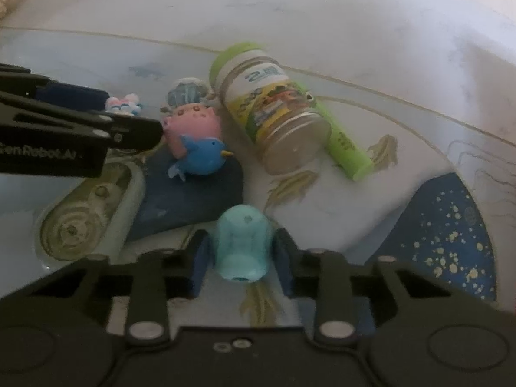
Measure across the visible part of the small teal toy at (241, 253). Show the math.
Real span ≈ 3.4 cm
Edges: (239, 282), (245, 205)
Span in the image = √((245 - 239)² + (282 - 205)²) = 77 px
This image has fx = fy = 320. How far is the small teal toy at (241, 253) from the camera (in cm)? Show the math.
Distance from the camera = focal length × real span / span in the image = 320 × 3.4 / 77 = 14.1 cm
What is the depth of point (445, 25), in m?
0.304
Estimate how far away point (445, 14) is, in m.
0.320
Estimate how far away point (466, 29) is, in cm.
30.5
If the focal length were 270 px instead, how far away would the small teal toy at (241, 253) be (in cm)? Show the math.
Distance from the camera = focal length × real span / span in the image = 270 × 3.4 / 77 = 11.9 cm
